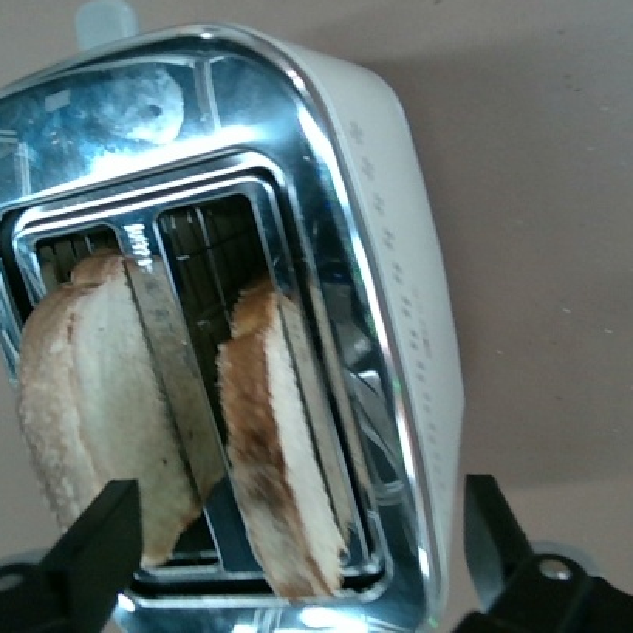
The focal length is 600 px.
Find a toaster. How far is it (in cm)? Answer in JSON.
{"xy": [225, 153], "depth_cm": 18.7}
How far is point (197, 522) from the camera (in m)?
0.230
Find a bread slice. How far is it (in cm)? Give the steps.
Location: (283, 502)
Endpoints: (242, 292), (306, 597)
Span in the image = sqrt((306 - 242)^2 + (597 - 292)^2) = 312 px
Physical span: about 9.8 cm
Depth = focal length * physical span / span in the image = 600 * 9.8 / 312 = 18.8 cm
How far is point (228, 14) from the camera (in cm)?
35.7
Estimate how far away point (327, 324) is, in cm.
19.6
